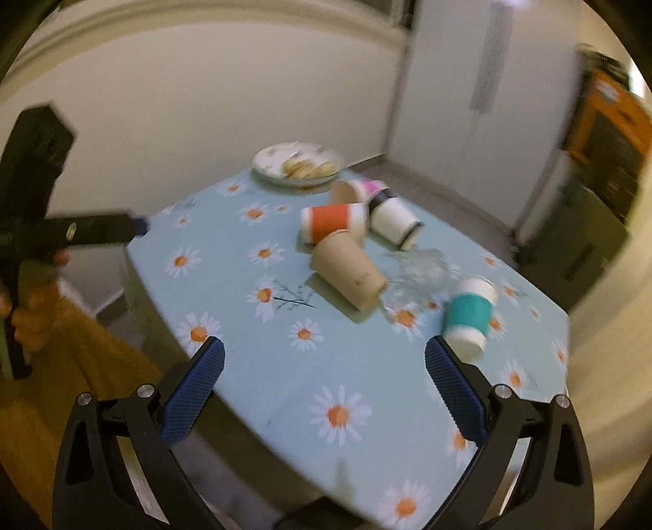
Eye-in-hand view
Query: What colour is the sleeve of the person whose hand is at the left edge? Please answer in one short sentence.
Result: The sleeve is a mustard yellow-brown.
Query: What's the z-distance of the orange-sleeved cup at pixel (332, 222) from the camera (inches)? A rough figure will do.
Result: 14 inches
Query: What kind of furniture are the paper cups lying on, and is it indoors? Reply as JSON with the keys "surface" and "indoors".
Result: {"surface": "table", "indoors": true}
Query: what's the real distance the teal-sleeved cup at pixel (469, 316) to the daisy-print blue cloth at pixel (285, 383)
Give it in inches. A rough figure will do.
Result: 9 inches
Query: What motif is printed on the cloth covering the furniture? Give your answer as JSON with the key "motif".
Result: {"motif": "white daisies with orange centres"}
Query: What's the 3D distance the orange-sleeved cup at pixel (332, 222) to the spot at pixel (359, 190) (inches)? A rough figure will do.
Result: 4 inches
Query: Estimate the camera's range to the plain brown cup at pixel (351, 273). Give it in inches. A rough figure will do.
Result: 12 inches
